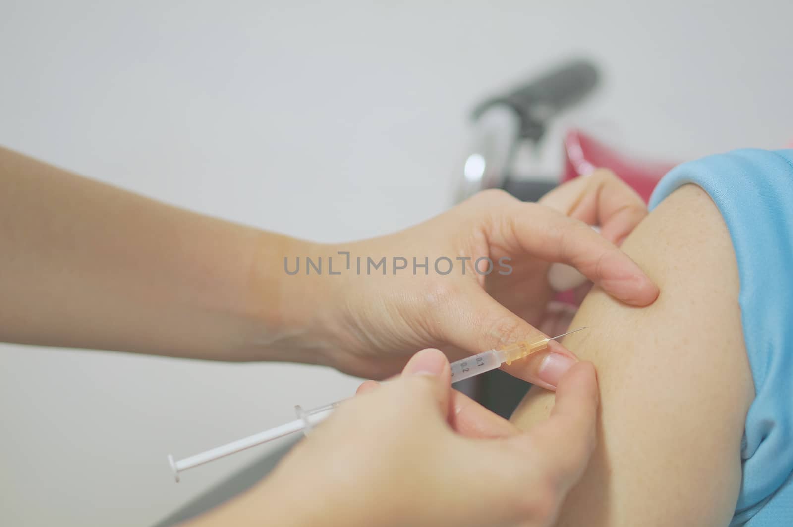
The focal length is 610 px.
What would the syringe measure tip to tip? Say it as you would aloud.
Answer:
Sixteen centimetres
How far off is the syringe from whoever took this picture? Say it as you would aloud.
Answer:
Twenty-two centimetres
